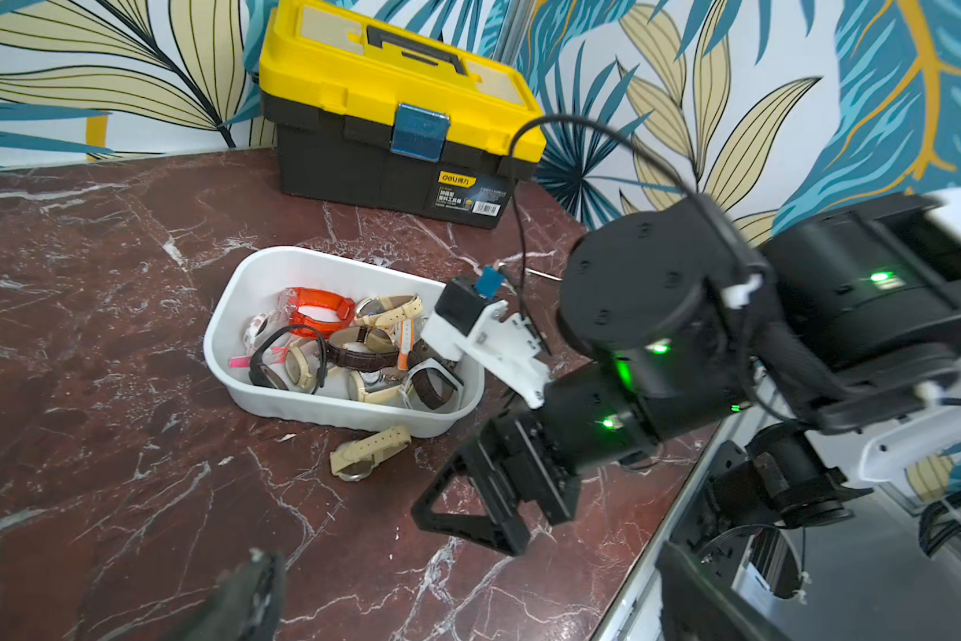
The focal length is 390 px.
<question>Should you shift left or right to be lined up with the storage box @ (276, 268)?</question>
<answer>Left.</answer>
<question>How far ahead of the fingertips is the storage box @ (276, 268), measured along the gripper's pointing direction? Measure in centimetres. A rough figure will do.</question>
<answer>33 centimeters.</answer>
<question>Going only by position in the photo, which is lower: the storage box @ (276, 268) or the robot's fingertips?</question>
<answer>The robot's fingertips.</answer>
